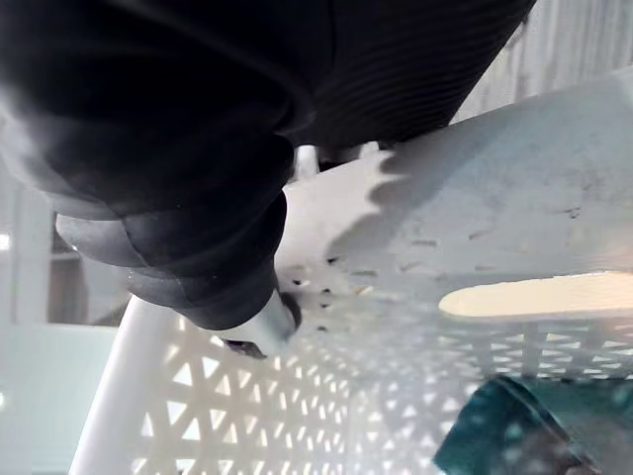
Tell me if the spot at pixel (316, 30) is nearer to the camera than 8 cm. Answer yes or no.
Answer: yes
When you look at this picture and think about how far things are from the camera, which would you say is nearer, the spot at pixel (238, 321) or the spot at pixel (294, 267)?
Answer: spot at pixel (238, 321)
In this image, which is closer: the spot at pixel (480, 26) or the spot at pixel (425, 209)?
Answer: spot at pixel (480, 26)
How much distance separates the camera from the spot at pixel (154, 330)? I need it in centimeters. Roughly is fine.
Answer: 10
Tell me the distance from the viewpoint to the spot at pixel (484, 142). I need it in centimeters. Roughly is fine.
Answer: 7
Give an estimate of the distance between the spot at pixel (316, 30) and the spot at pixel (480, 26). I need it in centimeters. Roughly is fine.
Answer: 3
